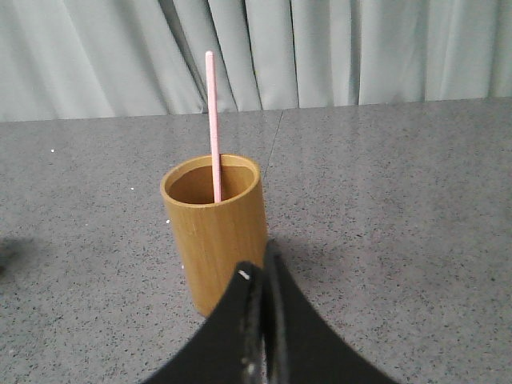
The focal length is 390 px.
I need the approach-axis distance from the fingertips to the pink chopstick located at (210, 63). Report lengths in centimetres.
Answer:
25.5 cm
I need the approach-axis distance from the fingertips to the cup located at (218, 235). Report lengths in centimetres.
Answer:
17.0 cm
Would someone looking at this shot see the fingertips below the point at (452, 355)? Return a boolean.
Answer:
false
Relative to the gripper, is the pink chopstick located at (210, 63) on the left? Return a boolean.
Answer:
true
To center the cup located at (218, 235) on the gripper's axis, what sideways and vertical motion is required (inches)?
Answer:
1.2 in left, 2.9 in down
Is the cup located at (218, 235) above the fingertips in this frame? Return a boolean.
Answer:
true
